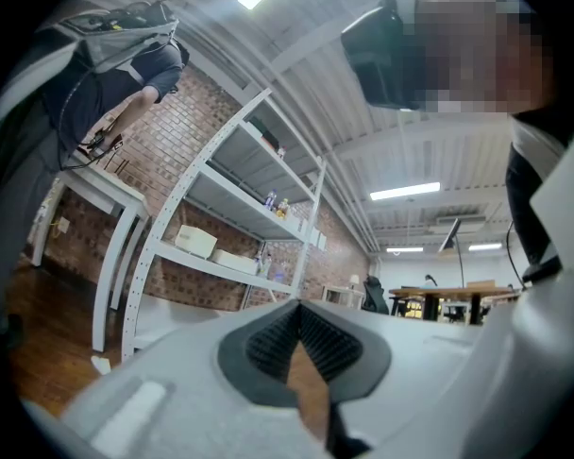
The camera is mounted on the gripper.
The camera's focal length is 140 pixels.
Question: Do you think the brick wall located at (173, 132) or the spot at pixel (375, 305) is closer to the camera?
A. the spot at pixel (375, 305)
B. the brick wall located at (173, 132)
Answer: B

